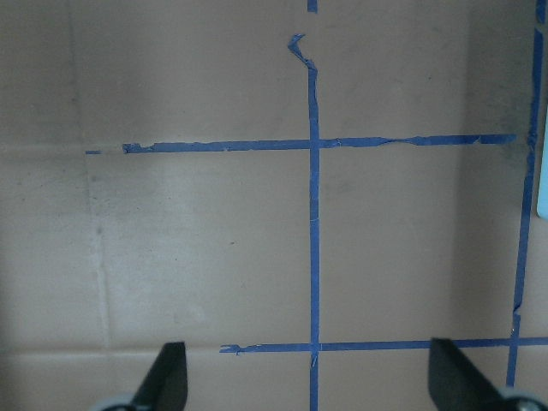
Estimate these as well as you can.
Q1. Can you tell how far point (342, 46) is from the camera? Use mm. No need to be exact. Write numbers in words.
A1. four hundred sixteen millimetres

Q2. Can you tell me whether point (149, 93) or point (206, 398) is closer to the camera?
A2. point (149, 93)

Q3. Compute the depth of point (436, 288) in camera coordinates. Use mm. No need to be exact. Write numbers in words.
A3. four hundred sixty-three millimetres

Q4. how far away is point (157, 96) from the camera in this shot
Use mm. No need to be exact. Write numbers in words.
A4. four hundred twenty-four millimetres

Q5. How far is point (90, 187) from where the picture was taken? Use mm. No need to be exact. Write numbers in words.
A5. four hundred forty-two millimetres

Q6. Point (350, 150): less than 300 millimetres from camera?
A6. no

